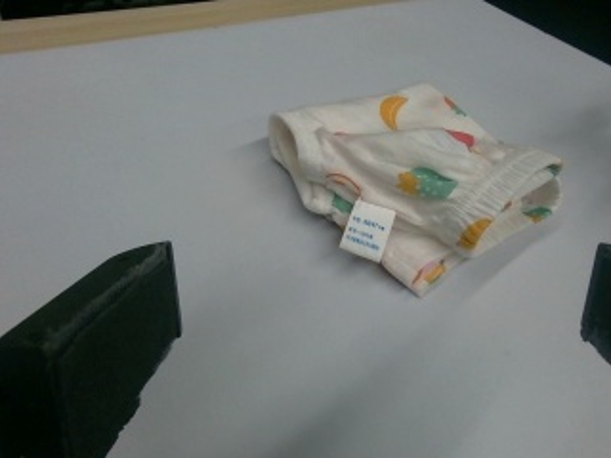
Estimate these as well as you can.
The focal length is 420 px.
Tell me the distance from the viewpoint to the cloth.
approximately 21.3 centimeters
Quick check: width of the small label?
approximately 2.0 centimeters
If I drew a straight line from the small label at (367,229) to the cloth at (392,149), how long would it be?
approximately 4.4 centimeters
